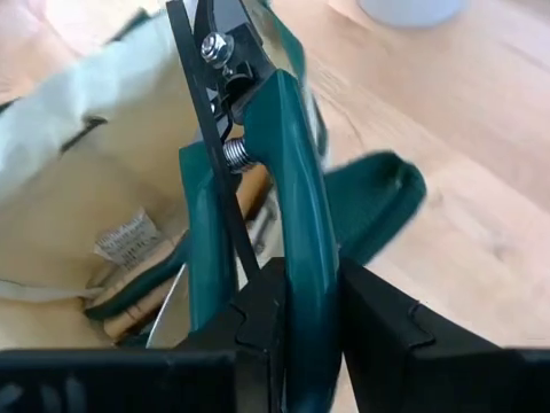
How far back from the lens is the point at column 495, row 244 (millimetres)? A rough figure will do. ~241 mm
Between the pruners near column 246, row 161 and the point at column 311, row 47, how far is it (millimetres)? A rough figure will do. ~248 mm
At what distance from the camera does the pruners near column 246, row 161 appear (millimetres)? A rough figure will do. ~106 mm
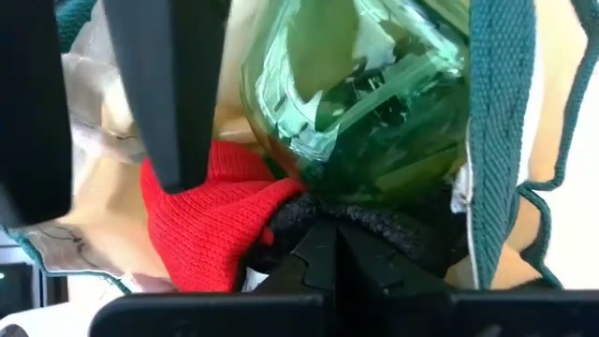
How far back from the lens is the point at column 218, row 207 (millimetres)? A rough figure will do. ~102 mm
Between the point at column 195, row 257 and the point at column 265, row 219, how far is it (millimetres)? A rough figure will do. ~26 mm
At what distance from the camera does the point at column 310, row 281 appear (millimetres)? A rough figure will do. ~61 mm
